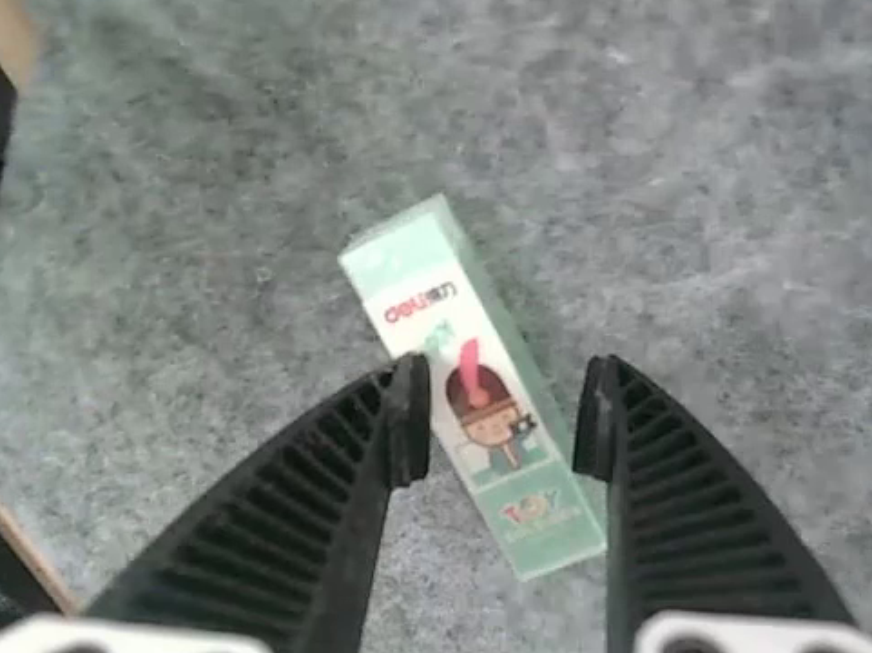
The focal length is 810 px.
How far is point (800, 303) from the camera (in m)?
0.133
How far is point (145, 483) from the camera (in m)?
0.140
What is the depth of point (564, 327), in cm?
13.3
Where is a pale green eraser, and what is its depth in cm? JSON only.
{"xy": [428, 294], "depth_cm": 12.0}
